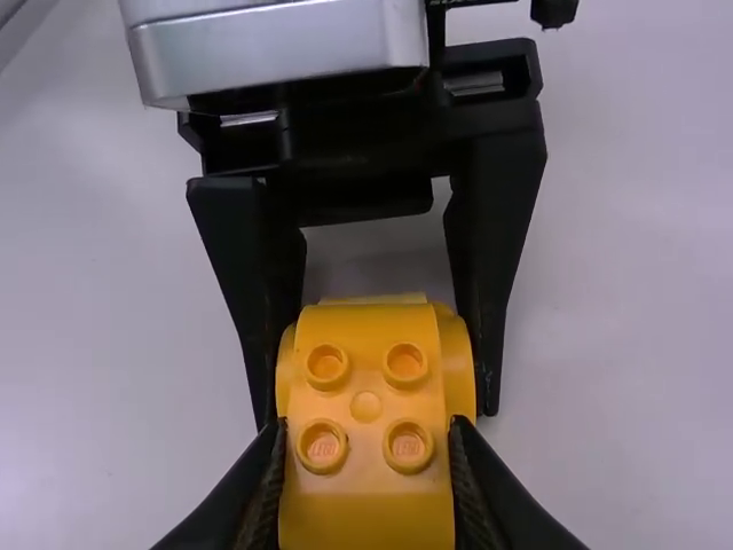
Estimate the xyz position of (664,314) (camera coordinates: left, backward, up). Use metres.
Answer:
(-0.102, -0.153, -0.012)

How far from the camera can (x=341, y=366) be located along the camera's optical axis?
0.09 metres

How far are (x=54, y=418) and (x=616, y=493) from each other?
0.18 metres

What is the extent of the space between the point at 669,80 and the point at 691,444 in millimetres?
183

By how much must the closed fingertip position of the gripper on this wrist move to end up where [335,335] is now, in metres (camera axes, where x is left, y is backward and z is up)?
(0.008, -0.003, 0.023)

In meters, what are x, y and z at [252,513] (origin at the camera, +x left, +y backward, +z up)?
(0.016, -0.063, -0.033)

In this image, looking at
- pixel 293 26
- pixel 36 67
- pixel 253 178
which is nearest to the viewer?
pixel 293 26

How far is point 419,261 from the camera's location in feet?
0.58

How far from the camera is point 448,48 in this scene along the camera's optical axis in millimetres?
120

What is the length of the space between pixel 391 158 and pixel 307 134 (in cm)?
2.2

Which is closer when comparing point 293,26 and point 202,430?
point 293,26

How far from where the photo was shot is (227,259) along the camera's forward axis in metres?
0.12

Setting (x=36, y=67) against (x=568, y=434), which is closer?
(x=568, y=434)

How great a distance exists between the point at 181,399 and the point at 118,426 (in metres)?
0.02

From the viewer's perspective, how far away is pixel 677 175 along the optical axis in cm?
18.8

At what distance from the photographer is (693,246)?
167mm

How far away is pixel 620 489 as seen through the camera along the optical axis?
0.13 metres

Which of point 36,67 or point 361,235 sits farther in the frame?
point 36,67

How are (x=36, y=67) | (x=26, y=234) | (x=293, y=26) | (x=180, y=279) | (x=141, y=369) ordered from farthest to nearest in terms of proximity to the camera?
(x=36, y=67), (x=26, y=234), (x=180, y=279), (x=141, y=369), (x=293, y=26)

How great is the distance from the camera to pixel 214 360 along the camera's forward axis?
0.537 feet

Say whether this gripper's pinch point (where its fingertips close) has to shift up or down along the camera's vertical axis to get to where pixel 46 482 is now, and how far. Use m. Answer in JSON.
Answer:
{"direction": "down", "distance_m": 0.031}

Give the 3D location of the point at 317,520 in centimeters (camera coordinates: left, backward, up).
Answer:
(0.9, -8.1, -4.4)

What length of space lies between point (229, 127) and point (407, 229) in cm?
8.8

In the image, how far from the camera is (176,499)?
0.452 ft

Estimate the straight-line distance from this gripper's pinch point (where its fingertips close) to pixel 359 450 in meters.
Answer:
0.01

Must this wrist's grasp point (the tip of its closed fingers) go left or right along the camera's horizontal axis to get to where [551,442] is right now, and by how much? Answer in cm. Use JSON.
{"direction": "right", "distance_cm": 5.5}

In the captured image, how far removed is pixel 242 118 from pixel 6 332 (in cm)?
14.5
